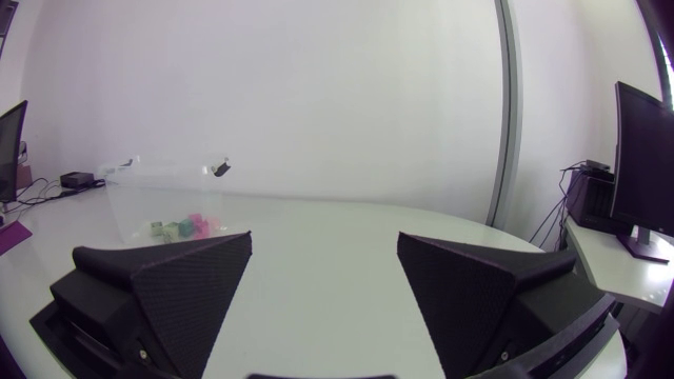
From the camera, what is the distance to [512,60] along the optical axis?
489 millimetres

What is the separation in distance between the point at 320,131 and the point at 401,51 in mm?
401

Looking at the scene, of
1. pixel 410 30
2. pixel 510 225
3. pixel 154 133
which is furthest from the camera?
pixel 510 225

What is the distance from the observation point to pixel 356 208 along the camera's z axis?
737mm

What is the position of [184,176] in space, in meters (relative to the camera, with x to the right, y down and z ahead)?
(-0.247, -0.002, 0.363)

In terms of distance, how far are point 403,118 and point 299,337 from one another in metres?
0.717

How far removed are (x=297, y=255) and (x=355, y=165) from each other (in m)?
0.425

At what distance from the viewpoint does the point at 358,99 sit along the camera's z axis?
29.63 inches

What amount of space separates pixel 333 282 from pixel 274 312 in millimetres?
117

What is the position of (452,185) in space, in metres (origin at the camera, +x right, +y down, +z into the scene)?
(0.474, 0.032, 0.825)

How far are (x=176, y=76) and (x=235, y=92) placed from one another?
0.270 metres

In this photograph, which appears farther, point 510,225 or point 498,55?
point 510,225

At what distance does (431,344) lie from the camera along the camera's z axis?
23.0 cm

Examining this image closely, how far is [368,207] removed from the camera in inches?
29.60

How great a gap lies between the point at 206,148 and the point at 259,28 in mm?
463

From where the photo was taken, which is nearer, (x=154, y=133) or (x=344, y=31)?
(x=344, y=31)

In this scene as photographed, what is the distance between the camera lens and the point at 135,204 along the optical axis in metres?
0.603

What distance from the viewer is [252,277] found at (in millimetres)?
367

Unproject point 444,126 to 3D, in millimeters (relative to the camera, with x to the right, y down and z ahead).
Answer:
(422, -182, 776)

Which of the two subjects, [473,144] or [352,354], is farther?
[473,144]

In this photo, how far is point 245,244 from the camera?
93 millimetres

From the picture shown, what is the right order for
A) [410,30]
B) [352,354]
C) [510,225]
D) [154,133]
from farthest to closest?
[510,225], [154,133], [410,30], [352,354]

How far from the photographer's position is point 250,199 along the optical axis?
771 millimetres
